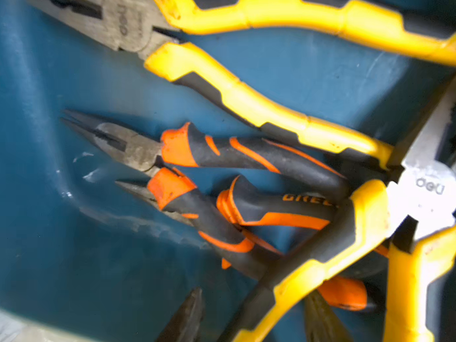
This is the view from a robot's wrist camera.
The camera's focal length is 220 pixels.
Input: need to line the fingers up with the yellow pliers at pixel [128, 18], which way, left or right?
(1) left (2) right
Output: (1)
Input: vertical offset of the yellow pliers at pixel [128, 18] from the tool axis in the tool frame?
(1) up 10.0 cm (2) down 10.0 cm
Output: (1)
Input: How far must the jaws travel forward to reach the level of the yellow pliers at pixel [128, 18]?
(1) 3.9 cm (2) 7.9 cm
Output: (1)
